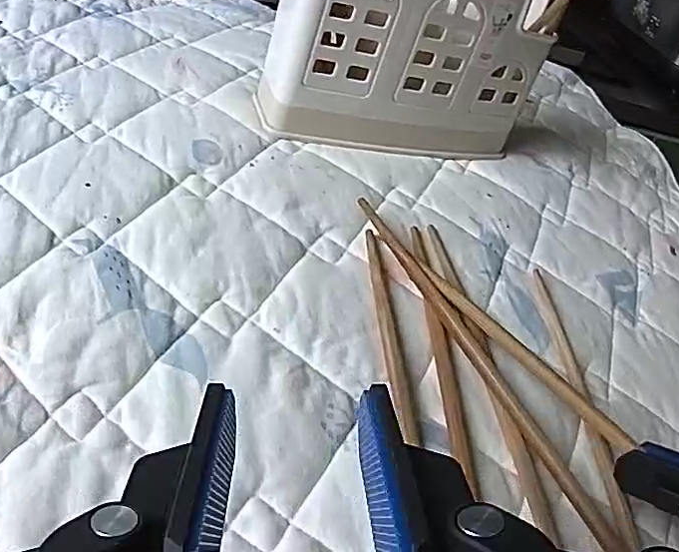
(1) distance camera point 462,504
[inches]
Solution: 3.3in
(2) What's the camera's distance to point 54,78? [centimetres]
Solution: 37.8cm
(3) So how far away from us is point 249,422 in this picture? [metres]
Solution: 0.232m
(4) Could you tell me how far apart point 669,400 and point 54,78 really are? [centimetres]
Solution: 44.5cm
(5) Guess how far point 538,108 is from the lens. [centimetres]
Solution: 58.3cm
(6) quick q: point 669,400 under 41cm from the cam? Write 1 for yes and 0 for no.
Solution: 1
